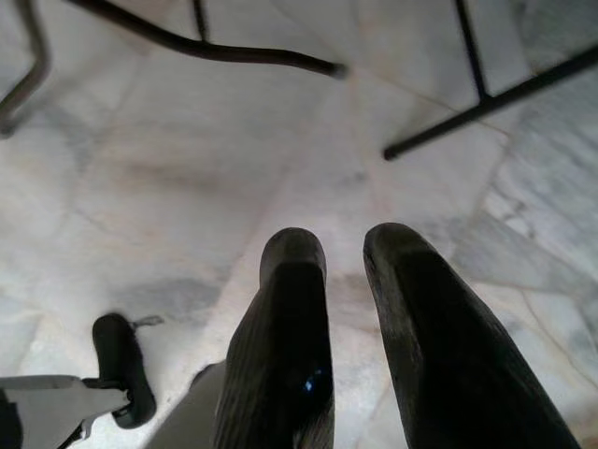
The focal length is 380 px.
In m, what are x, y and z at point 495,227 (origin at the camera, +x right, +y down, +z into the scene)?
(0.332, 0.012, 0.639)

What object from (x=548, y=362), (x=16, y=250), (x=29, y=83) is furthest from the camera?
(x=16, y=250)

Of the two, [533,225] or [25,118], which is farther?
[25,118]

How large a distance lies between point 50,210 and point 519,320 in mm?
851

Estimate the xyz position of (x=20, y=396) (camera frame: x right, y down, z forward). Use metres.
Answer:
(-0.279, 0.175, 0.381)

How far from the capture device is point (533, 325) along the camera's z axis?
0.631m

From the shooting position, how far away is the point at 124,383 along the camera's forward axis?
59.7cm

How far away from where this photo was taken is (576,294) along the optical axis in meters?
0.627

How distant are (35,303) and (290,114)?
0.569m

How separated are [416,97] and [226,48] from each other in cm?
33.1

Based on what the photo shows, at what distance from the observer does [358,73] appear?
0.662m

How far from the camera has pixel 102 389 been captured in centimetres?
52.6

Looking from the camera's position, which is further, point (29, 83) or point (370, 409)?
point (370, 409)

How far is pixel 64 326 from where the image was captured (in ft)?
2.205

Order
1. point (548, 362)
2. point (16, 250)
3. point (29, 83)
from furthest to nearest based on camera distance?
point (16, 250), point (548, 362), point (29, 83)

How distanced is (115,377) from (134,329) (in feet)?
0.284

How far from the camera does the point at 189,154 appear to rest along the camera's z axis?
0.679 m

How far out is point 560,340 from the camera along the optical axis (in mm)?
627

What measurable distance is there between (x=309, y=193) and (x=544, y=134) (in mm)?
406

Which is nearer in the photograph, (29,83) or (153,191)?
(29,83)

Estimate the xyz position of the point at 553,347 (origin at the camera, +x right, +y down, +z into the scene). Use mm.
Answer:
(423, 210, 628)

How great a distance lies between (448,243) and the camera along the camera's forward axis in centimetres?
63.7

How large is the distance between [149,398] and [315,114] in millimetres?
557
